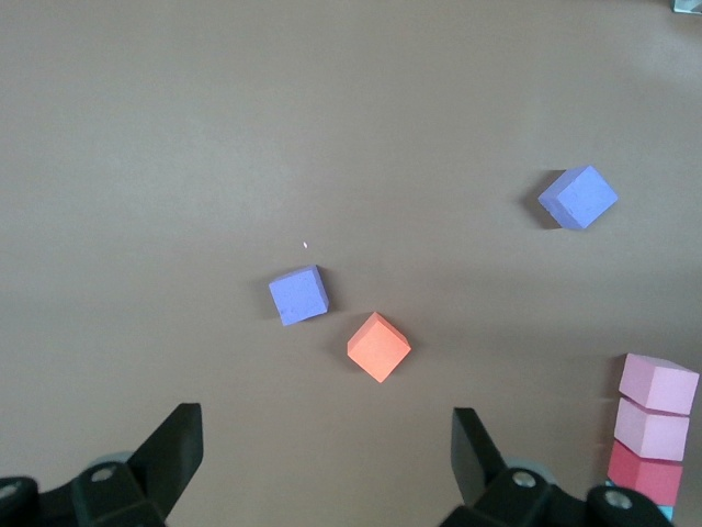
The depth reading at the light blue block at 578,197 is 21.5 inches.
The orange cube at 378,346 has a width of 2.7 inches.
